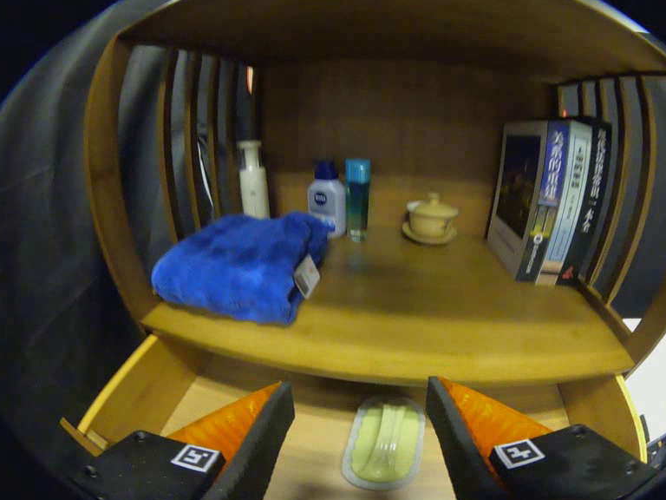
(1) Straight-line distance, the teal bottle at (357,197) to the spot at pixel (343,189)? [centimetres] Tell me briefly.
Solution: 4cm
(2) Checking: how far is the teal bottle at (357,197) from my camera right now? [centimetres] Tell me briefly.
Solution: 42cm, roughly.
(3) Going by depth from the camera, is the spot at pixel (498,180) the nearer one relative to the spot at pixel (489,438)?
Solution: no
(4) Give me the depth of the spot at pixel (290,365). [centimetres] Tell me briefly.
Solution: Roughly 20cm.
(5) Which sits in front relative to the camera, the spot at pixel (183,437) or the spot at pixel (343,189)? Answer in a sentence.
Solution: The spot at pixel (183,437) sits closer.
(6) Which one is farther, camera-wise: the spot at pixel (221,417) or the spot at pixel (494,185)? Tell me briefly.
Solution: Looks like the spot at pixel (494,185).
